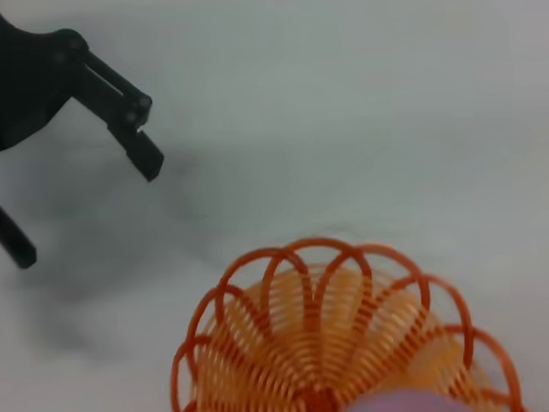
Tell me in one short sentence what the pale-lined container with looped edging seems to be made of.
It seems to be made of woven plastic or wicker-like strands.
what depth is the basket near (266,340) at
around 31.0 centimeters
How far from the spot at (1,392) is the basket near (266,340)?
around 11.4 centimeters
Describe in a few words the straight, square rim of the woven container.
Not square; it's curved with loops.
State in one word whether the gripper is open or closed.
Open
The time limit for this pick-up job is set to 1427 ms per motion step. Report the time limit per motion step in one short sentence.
The time limit is 1427 ms per motion step.
